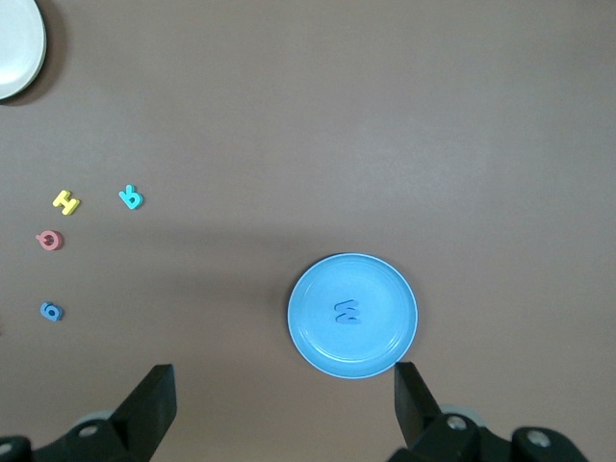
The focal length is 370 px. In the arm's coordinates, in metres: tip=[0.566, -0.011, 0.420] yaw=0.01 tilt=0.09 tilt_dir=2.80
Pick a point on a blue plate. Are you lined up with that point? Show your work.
Blue plate: at (351, 303)
Spot straight below the gripper: (324, 247)
Offset right in the image: about 0.043 m
Offset up in the image: about -0.087 m
Image right, in the arm's axes = (cos(yaw), sin(yaw)) = (cos(0.01), sin(0.01)) = (1.000, 0.010)
Image up, in the arm's axes = (-sin(yaw), cos(yaw)) = (-0.010, 1.000)
Move = offset right * image right + offset up * image up = 0.043 * (1.000, 0.010) + (-0.087) * (-0.010, 1.000) = (0.044, -0.087) m
Goal = tip + move = (0.566, -0.011) + (0.044, -0.087) = (0.610, -0.098) m
Length of the move = sqrt(0.044^2 + (-0.087)^2) = 0.097 m
Lined up (within 0.02 m)? 0.097 >= 0.02, so no
